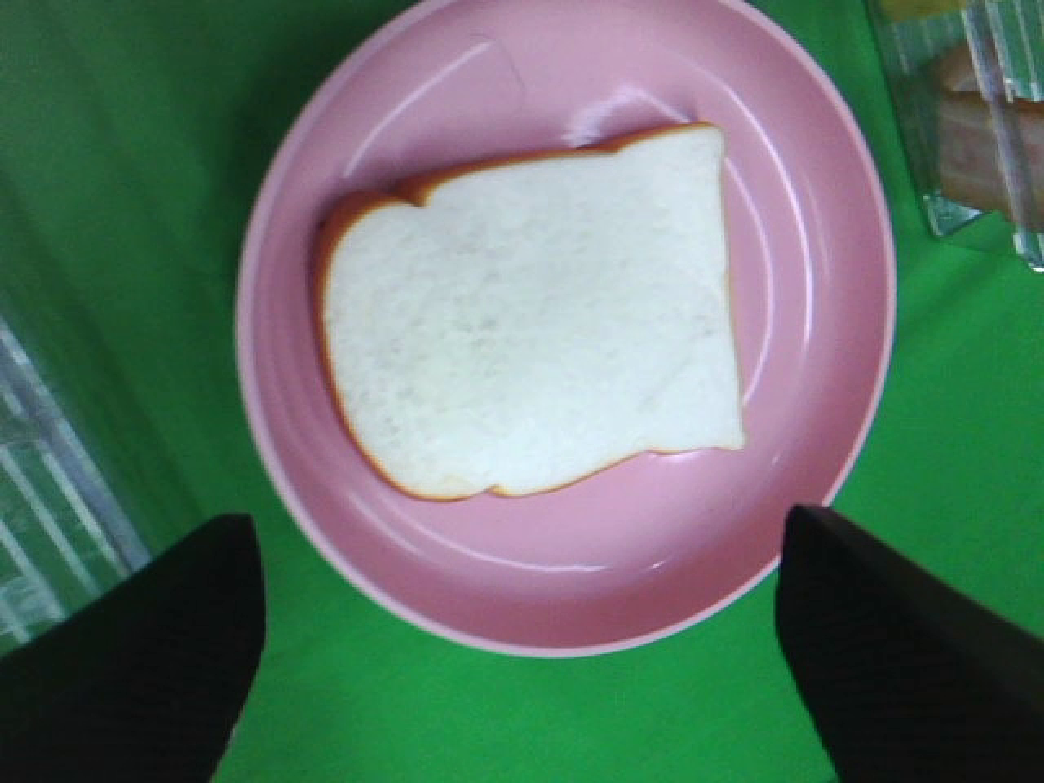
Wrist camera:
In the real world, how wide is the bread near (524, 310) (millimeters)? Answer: 126 millimeters
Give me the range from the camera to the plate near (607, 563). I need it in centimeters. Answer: 27.9 centimeters.
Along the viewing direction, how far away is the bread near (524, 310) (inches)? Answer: Approximately 9.1 inches.
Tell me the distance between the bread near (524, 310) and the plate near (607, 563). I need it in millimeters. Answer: I get 102 millimeters.
